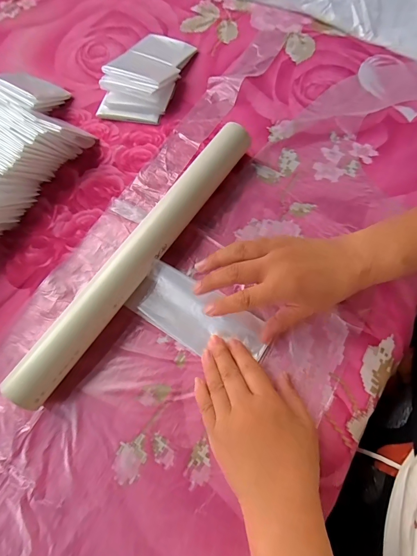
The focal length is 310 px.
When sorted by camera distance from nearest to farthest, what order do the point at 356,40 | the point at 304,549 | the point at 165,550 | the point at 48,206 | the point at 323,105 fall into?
the point at 304,549, the point at 165,550, the point at 48,206, the point at 323,105, the point at 356,40

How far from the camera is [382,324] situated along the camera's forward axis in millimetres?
308

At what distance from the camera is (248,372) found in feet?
0.874

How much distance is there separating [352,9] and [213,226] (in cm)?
40.2

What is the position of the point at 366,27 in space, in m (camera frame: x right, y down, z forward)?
(0.225, -0.357, 0.444)

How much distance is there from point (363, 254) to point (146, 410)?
0.235m

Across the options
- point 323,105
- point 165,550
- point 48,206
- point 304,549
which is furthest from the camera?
point 323,105

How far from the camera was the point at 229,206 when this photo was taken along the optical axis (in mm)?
363

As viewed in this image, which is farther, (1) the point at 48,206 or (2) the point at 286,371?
(1) the point at 48,206

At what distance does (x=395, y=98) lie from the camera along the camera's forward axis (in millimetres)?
408

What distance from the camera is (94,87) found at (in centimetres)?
43.9

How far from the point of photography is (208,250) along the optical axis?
0.340 m

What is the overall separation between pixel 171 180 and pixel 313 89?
0.236 metres

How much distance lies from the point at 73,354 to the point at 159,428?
0.102 metres

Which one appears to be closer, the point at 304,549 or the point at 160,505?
the point at 304,549

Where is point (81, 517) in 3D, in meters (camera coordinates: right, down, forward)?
(-0.105, 0.198, 0.258)

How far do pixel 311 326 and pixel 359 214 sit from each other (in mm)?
144

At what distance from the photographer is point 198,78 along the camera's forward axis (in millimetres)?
437

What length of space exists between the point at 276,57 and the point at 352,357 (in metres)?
0.422

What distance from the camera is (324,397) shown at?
0.284m

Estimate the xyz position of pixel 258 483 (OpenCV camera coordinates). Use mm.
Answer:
(35, 145, 220)

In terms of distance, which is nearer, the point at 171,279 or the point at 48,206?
the point at 171,279

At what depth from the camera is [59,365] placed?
275 millimetres
